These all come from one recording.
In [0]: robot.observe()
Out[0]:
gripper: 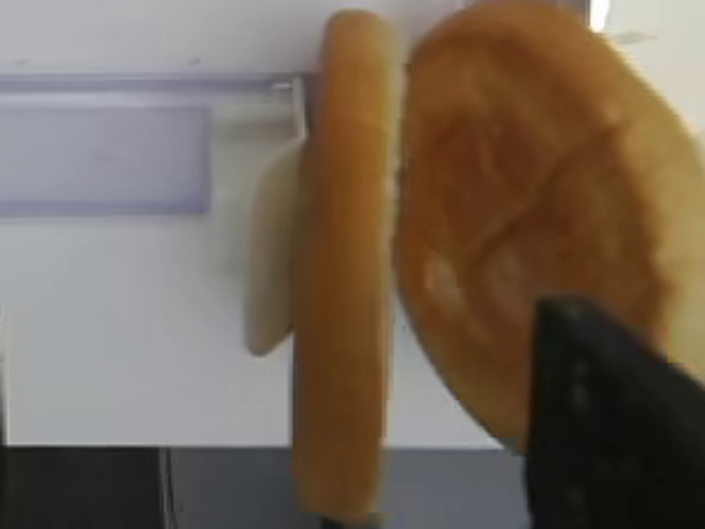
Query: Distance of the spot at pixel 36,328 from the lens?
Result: Approximately 27.8 cm
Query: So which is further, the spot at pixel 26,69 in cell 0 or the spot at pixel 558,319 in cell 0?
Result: The spot at pixel 26,69 in cell 0
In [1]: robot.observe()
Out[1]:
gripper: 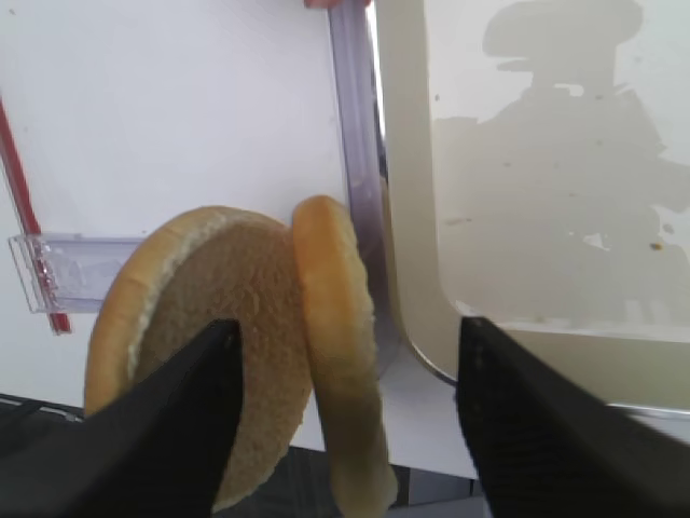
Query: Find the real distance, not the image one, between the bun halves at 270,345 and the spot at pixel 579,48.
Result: Approximately 12.7 cm
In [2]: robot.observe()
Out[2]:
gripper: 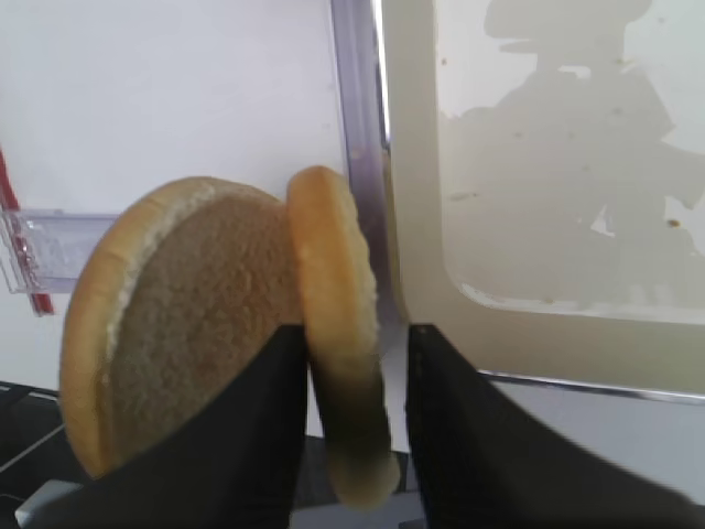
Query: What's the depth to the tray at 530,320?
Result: Approximately 17.2 cm
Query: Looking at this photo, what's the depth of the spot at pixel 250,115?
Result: Approximately 18.5 cm
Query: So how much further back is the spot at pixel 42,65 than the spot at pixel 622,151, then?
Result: Approximately 5.9 cm
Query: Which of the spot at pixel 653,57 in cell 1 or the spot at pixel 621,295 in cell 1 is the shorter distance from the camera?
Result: The spot at pixel 653,57 in cell 1
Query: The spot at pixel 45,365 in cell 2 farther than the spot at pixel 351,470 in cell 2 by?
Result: Approximately 15.9 cm
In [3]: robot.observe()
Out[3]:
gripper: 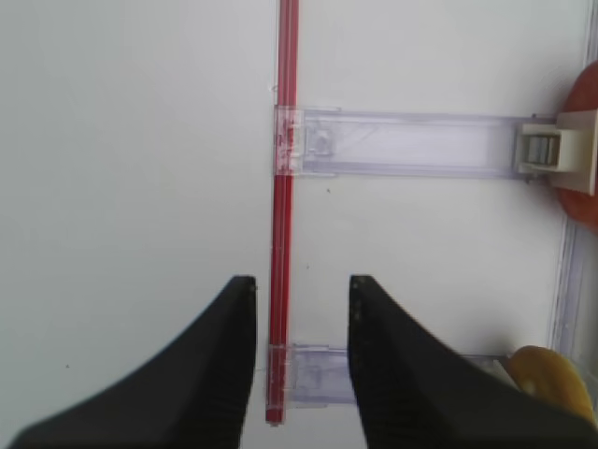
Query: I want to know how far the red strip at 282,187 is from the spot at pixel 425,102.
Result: Approximately 9.2 cm
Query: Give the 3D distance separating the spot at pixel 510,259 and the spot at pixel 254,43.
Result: Approximately 18.9 cm
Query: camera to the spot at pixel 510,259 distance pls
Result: Approximately 26.5 cm
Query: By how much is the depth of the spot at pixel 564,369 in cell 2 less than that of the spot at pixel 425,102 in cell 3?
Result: 9.7 cm
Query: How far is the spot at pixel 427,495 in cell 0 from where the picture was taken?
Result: Approximately 56.3 cm
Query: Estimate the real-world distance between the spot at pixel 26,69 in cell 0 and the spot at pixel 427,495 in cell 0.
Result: Approximately 36.6 cm
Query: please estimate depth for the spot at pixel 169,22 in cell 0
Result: Approximately 24.4 cm
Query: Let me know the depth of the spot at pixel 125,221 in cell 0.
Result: Approximately 26.6 cm
